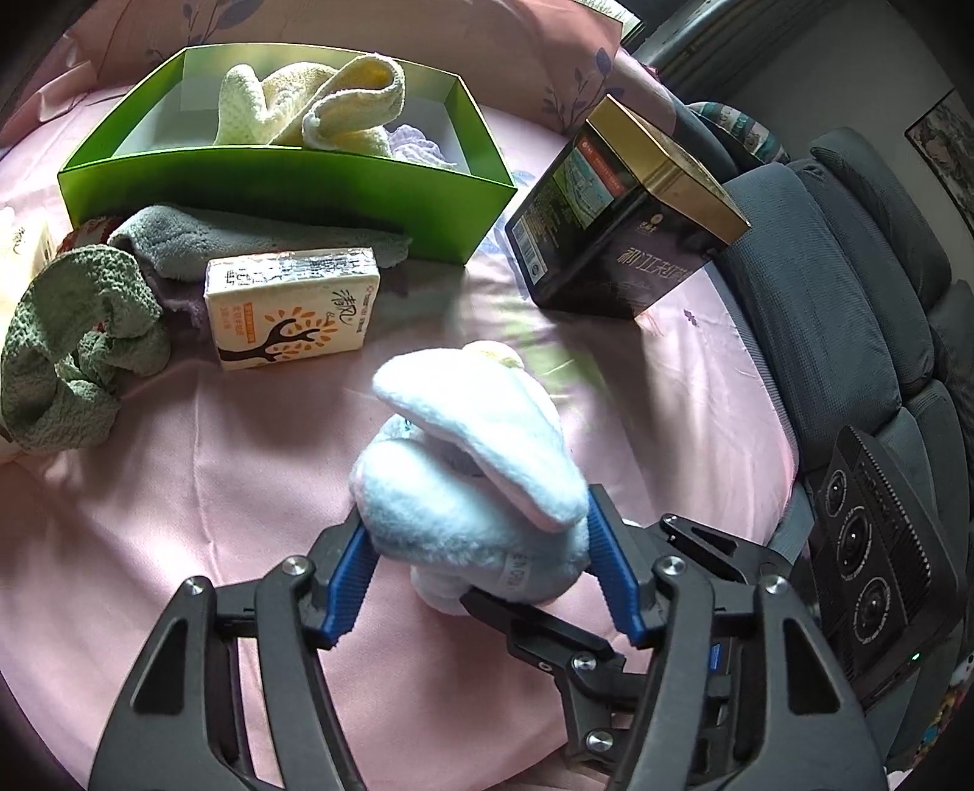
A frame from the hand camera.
> What's the distance to the light blue plush toy at (468, 487) from the camera position? Give it in millimetres. Use a full sentence.
In camera coordinates, the light blue plush toy at (468, 487) has a depth of 100 millimeters.
> From where this photo was taken, how far away is the green box at (455, 204)? Give it in millimetres. Use a full sentence.
The green box at (455, 204) sits 192 millimeters from the camera.
> Determine whether the light blue plush toy at (468, 487) is wider than 25 millimeters.
yes
